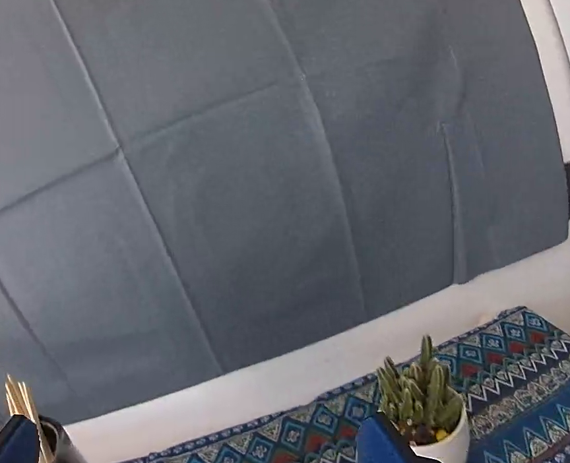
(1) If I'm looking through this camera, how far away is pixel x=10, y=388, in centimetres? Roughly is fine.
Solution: 23
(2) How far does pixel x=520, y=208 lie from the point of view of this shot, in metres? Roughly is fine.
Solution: 0.52
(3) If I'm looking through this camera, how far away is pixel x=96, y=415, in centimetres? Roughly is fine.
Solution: 47
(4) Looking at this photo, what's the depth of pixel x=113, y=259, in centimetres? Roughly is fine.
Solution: 42
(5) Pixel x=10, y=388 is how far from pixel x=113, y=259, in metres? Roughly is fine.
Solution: 0.21
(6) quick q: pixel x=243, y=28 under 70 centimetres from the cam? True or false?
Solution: true
